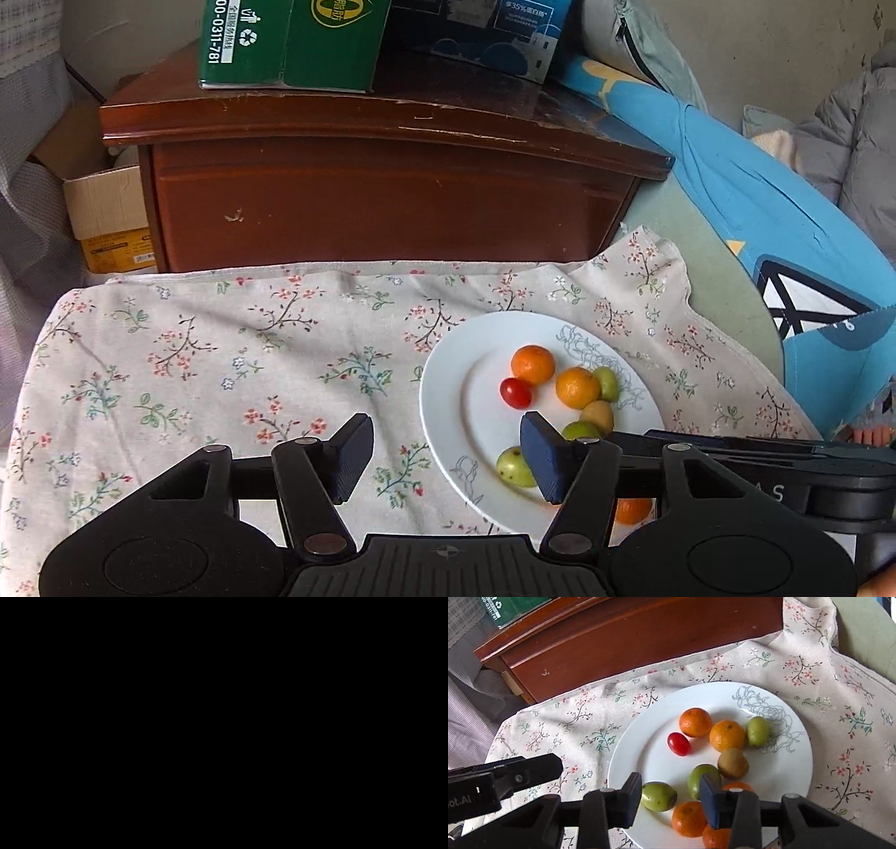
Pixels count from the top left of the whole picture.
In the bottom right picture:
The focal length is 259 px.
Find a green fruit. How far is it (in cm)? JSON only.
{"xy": [659, 796], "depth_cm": 21.8}
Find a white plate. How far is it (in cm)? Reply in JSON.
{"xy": [793, 773], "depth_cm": 20.4}
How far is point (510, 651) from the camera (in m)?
0.333
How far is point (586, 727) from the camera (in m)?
0.350
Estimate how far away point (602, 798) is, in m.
0.090
